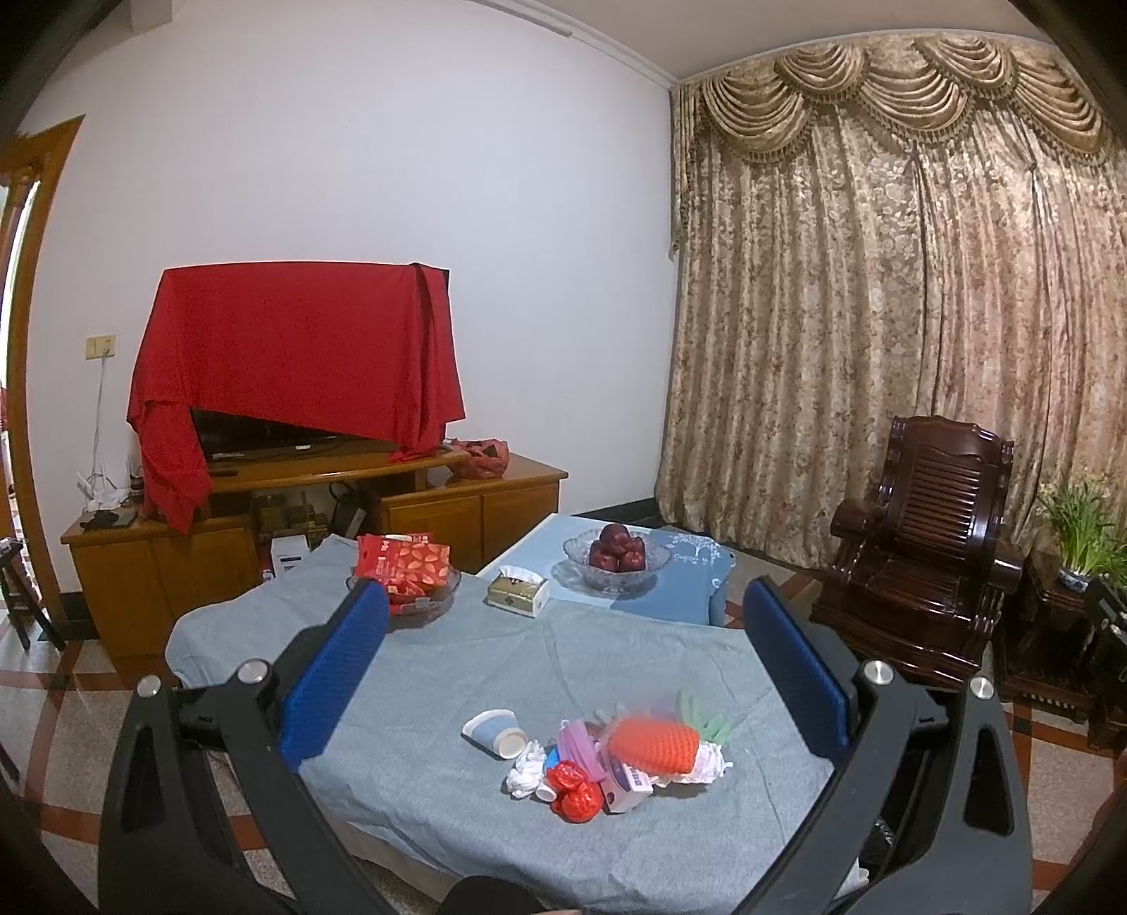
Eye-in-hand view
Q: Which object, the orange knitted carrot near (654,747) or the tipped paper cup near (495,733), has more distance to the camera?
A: The farther one is the tipped paper cup.
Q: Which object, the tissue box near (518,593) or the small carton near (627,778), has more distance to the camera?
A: The farther one is the tissue box.
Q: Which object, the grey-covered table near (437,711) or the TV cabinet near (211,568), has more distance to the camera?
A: The farther one is the TV cabinet.
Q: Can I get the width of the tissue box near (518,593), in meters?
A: Just about 0.131 m.
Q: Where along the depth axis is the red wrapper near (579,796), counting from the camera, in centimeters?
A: It's 40.5 cm away.
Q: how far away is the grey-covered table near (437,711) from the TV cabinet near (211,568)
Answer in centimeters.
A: Just about 102.7 cm.
